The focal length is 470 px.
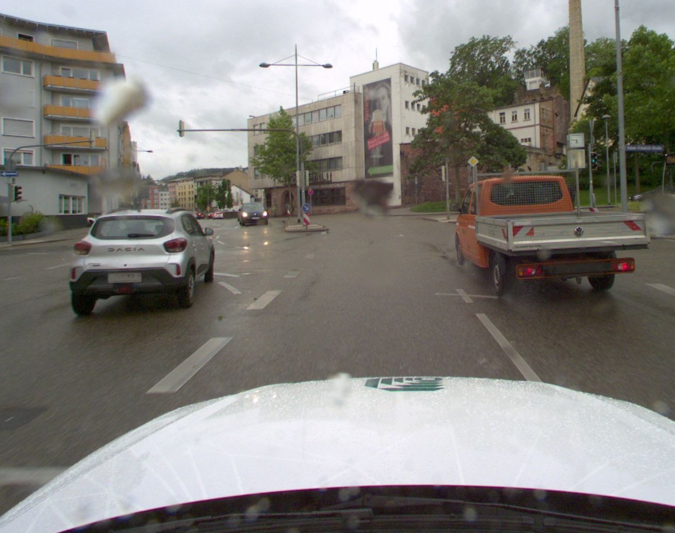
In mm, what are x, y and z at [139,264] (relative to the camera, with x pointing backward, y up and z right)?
(-6450, 58, -2446)

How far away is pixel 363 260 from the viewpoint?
12.0m

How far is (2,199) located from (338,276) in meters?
27.9

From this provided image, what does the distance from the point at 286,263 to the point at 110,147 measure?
4471 cm

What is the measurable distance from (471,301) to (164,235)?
4.47 meters

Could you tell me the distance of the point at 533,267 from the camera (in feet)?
19.8

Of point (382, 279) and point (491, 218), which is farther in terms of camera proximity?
point (382, 279)

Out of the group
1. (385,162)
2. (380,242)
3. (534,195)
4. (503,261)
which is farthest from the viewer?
(385,162)

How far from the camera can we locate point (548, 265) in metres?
5.97

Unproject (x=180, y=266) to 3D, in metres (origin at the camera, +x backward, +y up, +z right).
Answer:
(-6.98, 0.03, -2.12)

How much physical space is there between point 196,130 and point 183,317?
22.2 meters

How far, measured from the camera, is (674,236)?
12977 mm

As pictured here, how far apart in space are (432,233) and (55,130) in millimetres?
43912

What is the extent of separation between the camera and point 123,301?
6.85 metres

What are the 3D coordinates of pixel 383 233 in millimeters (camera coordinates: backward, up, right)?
(-20047, 1407, 2060)

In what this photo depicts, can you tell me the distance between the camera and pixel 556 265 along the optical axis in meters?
5.99

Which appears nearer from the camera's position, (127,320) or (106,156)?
(127,320)

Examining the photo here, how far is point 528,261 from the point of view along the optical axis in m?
6.59

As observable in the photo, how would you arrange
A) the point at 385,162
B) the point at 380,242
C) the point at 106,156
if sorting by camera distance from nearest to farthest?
the point at 380,242, the point at 106,156, the point at 385,162

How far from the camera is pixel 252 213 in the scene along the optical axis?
1294 inches

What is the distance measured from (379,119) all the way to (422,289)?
51.1 metres

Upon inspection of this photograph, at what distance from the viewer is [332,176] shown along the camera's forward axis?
60.9m

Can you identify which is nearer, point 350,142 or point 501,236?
point 501,236
